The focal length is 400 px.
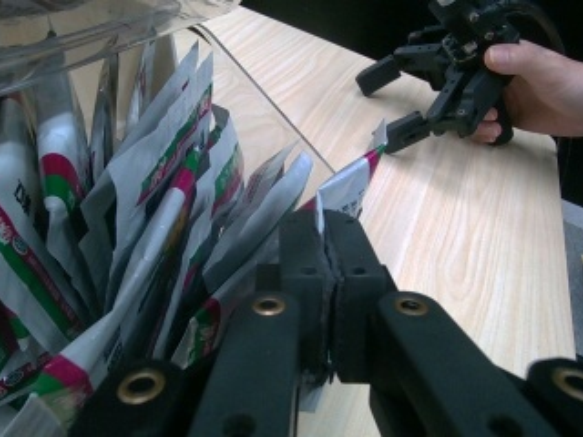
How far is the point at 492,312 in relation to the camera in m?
0.239

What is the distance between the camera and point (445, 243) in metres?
0.271

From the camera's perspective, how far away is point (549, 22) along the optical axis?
0.308 meters

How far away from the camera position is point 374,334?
0.075 m

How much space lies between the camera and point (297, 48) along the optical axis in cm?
44.2

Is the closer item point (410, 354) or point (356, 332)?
point (410, 354)

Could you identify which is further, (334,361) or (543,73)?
(543,73)

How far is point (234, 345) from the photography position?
6.1 cm

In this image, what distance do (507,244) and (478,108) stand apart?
0.331 ft

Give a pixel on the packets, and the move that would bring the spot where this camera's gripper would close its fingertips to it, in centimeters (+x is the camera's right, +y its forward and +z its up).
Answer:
[66,239], offset (-5.8, -2.5, 0.3)

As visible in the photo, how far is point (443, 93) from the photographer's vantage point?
305mm

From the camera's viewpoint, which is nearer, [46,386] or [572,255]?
[46,386]

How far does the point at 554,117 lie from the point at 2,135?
0.385m

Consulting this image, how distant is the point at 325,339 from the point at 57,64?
0.089 m

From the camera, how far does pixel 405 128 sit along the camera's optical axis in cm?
31.0

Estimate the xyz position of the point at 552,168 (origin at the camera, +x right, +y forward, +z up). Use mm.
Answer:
(247, 380, 47)

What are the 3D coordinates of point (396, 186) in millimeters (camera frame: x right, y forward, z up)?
(79, 302, 24)

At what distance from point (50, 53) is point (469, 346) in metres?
0.106
